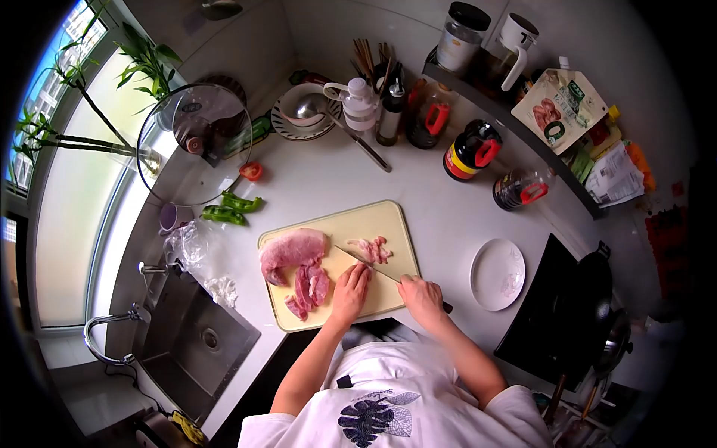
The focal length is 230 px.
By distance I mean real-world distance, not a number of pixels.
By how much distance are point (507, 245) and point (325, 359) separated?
1.851 feet

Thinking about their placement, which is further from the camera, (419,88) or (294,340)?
(294,340)

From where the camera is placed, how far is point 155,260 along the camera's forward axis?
58.0cm

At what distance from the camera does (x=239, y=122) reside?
628 millimetres

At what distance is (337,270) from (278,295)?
17.4 cm

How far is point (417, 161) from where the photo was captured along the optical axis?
0.63m

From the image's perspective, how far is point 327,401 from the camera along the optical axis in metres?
0.27

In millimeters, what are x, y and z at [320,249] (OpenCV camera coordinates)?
(-81, 72, 562)

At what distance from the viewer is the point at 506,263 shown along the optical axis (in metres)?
0.55

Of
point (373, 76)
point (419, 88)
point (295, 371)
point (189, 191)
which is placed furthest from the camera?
point (189, 191)

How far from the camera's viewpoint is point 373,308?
546 millimetres

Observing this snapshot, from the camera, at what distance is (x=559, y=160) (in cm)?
29.3

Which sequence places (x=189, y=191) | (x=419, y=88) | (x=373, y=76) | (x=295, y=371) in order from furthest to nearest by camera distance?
(x=189, y=191) > (x=373, y=76) > (x=419, y=88) > (x=295, y=371)

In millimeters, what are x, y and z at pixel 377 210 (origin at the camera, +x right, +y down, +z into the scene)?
(61, -26, 587)

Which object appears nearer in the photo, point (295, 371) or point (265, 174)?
point (295, 371)

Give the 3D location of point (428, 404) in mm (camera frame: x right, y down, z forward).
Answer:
(96, 234, 212)

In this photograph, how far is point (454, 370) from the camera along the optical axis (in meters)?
0.38

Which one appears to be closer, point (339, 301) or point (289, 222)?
point (339, 301)

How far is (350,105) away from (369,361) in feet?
1.76

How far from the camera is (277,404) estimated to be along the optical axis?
0.30 metres

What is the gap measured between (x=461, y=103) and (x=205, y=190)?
84.2 cm

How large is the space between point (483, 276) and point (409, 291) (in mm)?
274

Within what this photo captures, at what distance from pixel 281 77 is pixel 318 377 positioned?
0.89 m
